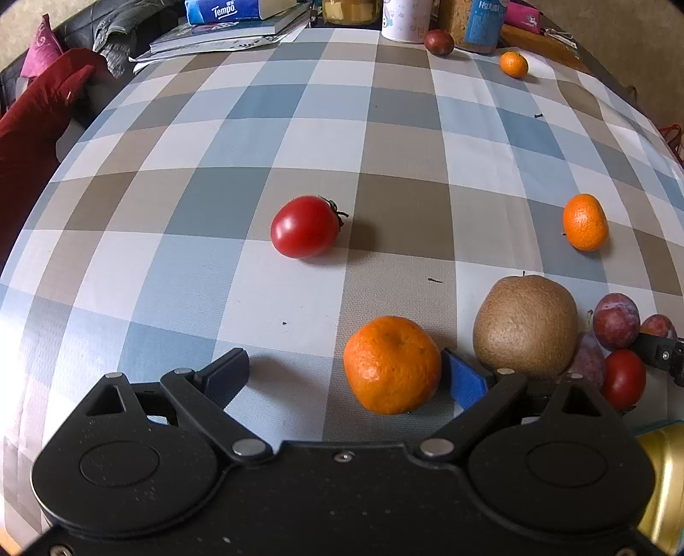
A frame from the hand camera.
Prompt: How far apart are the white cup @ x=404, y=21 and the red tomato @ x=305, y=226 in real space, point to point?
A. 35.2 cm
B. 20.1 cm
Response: A.

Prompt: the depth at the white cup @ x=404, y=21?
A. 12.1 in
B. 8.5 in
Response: A.

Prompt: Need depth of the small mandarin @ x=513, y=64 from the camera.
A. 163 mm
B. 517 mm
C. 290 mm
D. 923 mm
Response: C.

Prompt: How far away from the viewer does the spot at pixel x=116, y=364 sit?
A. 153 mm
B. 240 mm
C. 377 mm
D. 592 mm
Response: A.

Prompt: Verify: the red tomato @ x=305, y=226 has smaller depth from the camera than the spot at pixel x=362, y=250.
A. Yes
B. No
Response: A.

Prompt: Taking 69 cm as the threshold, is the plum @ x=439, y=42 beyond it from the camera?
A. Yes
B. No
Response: B.

